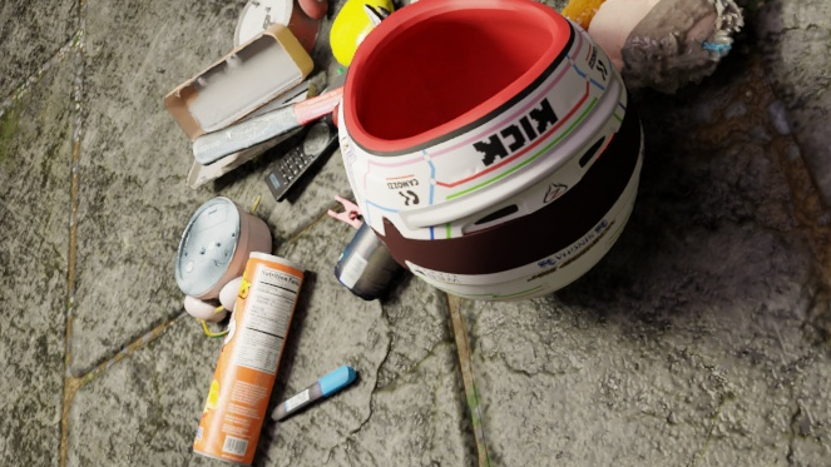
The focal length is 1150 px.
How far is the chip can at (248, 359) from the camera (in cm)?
120.9
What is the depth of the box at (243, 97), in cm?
137.2
